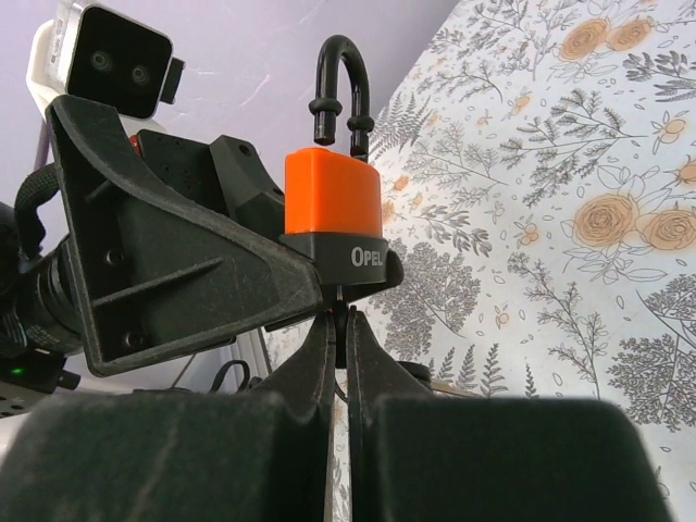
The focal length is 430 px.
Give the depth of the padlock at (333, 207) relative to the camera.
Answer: ~5.1 in
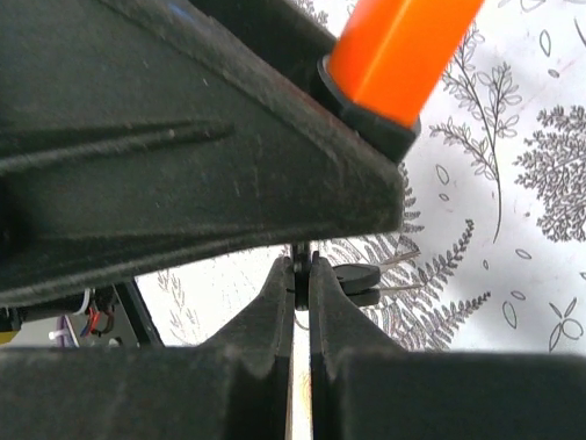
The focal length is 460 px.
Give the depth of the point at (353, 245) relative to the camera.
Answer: ~8.5 in
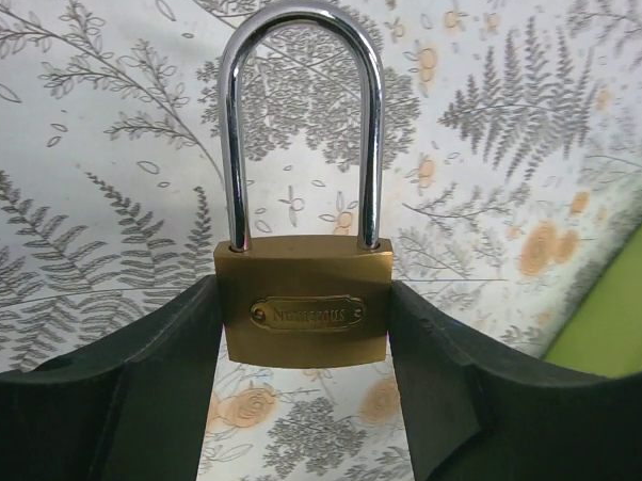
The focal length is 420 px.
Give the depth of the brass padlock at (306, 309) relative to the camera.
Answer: ~5.4 in
